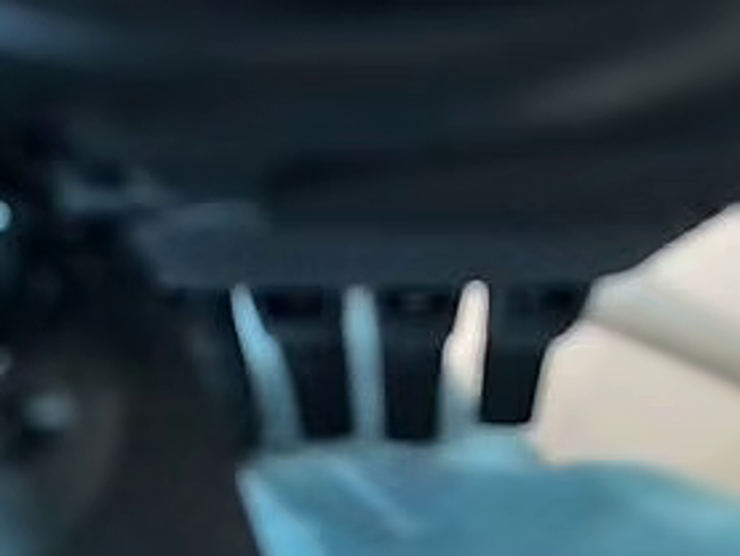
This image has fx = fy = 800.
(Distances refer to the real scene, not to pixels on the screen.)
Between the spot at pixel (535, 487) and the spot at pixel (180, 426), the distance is 0.114 m.
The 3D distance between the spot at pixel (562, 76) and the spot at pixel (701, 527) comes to 0.133 m.
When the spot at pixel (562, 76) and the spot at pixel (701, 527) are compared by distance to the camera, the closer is the spot at pixel (562, 76).
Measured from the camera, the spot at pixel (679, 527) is 0.163 m away.
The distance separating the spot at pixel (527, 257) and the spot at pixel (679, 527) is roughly 0.116 m.
